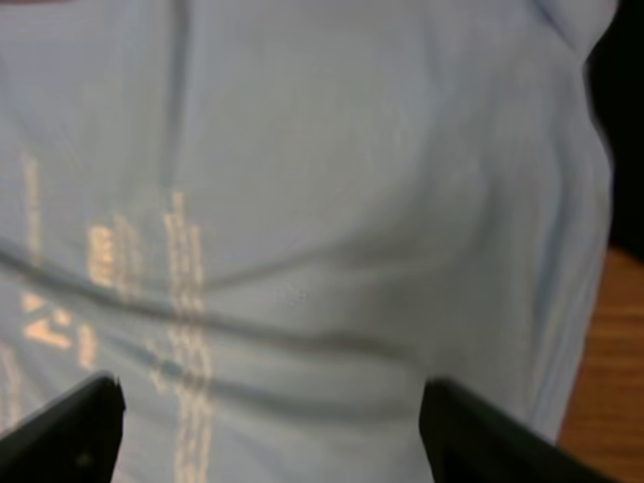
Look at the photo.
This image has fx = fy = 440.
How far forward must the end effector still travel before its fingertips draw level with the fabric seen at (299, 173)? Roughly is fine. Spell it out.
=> Eighteen centimetres
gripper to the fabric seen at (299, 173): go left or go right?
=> Right
